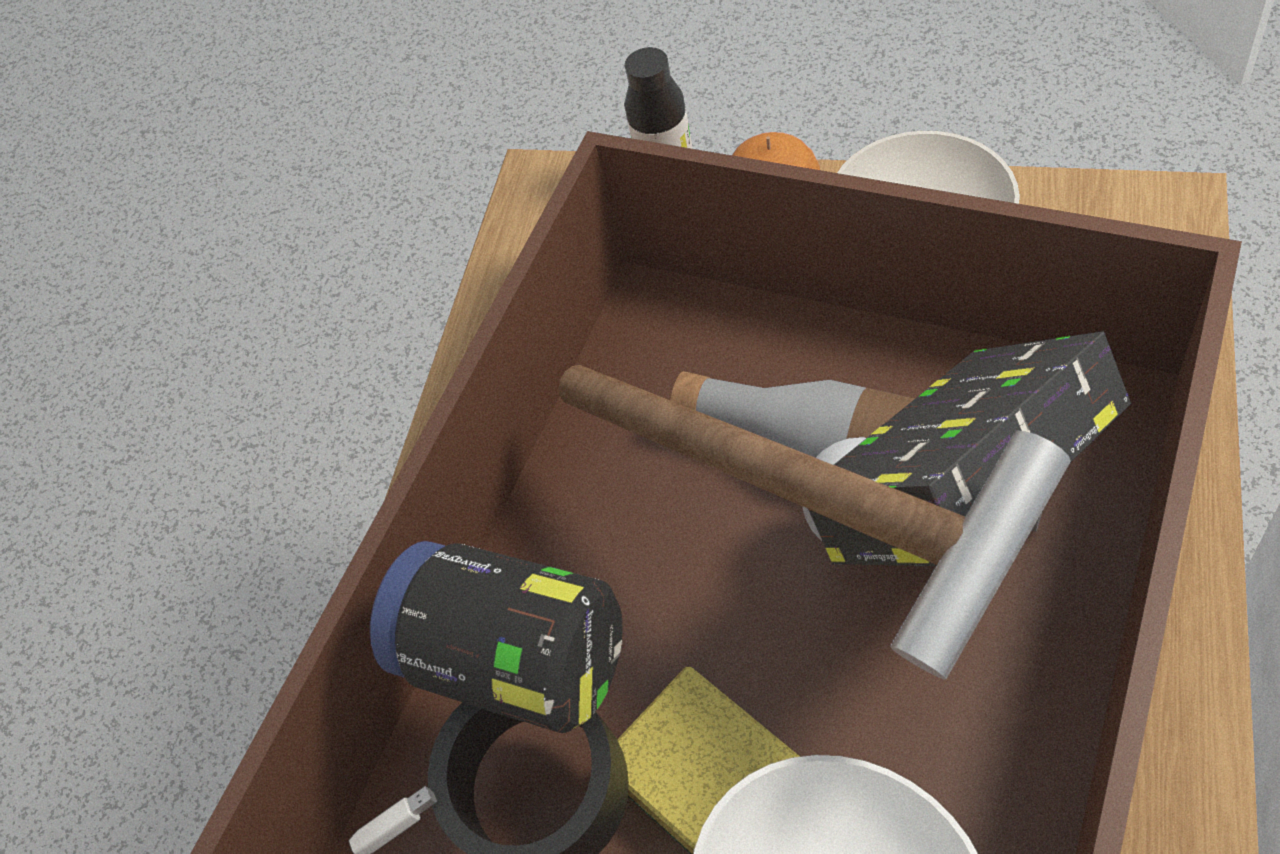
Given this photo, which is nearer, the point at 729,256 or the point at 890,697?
the point at 890,697

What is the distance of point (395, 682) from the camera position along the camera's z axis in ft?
2.439

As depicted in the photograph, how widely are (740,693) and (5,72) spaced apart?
7.038 feet

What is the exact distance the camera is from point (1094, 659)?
71.2cm

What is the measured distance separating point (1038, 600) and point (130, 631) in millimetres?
1260

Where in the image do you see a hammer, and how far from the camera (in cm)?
[864,504], 59.0 cm

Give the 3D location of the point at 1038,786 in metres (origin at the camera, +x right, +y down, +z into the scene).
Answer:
(0.211, 0.190, 0.680)

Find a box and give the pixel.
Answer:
(977,429)

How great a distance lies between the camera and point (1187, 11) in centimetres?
187.8

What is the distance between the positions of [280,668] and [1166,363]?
3.722 feet

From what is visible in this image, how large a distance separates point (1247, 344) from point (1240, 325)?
0.099 ft

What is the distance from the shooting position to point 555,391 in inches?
33.96

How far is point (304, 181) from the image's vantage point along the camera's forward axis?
2037 mm

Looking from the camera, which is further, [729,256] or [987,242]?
[729,256]

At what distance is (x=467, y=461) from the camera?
0.764 meters

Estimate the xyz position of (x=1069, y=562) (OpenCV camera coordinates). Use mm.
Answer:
(250, 79, 746)

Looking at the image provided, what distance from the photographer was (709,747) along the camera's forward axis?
0.689 metres

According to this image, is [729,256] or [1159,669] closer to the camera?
[1159,669]

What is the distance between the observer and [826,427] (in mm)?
757
